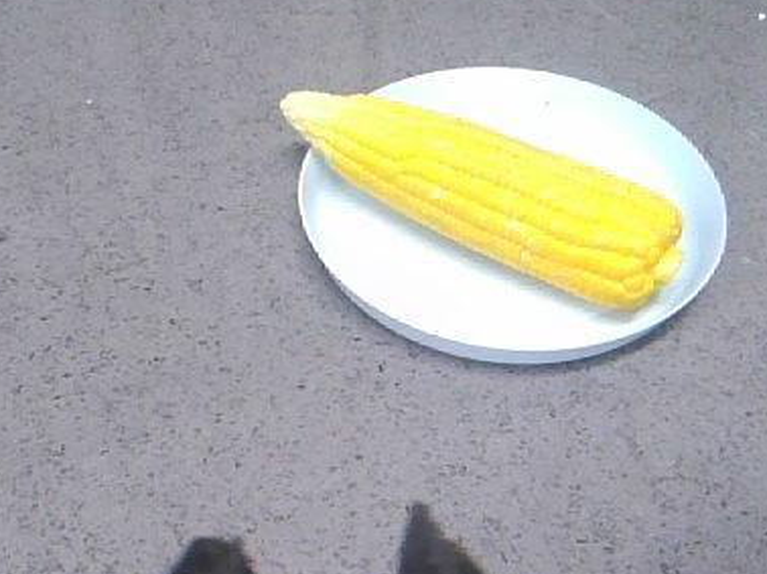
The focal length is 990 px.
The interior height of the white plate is 1.6 cm.
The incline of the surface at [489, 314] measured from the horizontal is 3 deg.
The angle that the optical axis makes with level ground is 46 deg.
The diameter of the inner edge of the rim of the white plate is 17.4 cm.
